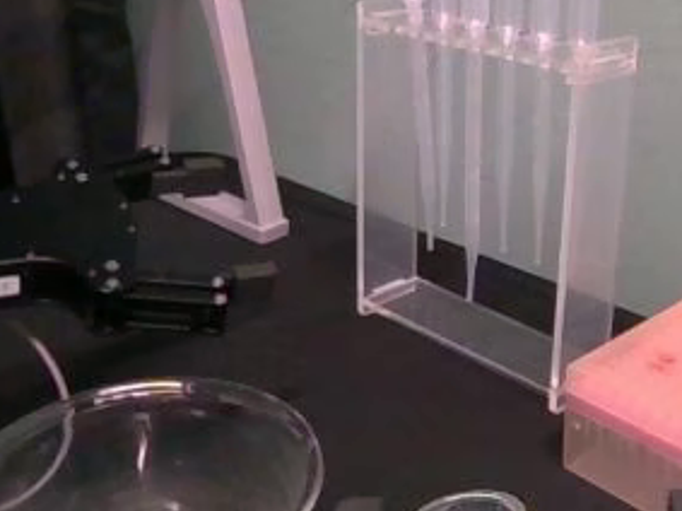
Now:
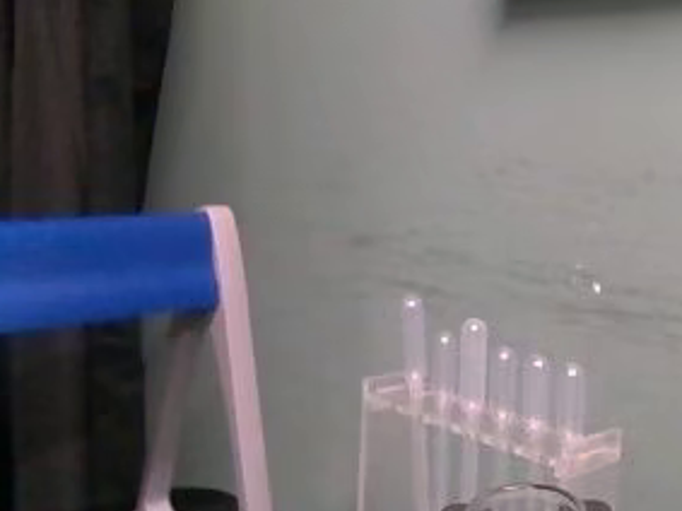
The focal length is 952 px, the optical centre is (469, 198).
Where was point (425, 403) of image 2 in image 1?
[425, 24]
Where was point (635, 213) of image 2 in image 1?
out of view
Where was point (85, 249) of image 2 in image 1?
out of view
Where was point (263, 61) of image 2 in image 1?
out of view
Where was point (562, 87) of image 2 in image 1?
out of view
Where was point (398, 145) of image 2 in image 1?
out of view
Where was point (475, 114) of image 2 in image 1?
out of view
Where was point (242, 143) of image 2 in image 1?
out of view
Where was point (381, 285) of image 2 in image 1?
out of view
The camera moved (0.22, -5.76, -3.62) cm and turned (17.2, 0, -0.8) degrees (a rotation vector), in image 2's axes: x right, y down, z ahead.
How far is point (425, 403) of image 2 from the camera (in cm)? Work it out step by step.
Same point in image 1: (425, 24)
Lens distortion: small
Without the rotation = (425, 24) rotated by (-17.2, 0, 0.8) degrees = (426, 312)
Shift in y = 312 - 403 = -91 px
Pixels from centre = 312 - 198 = 114 px
Depth = (focal length × move down - pixels from centre × move ahead) / shift = (952 × (-5.76) - 114 × (-3.62)) / (-91) = (-5483.52 - (-412.68)) / (-91) = -5070.84 / (-91) = 55.7 cm
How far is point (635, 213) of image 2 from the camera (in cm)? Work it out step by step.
Same point in image 1: out of view, so can't triangulate
Estimated depth ≈ 89.0 cm
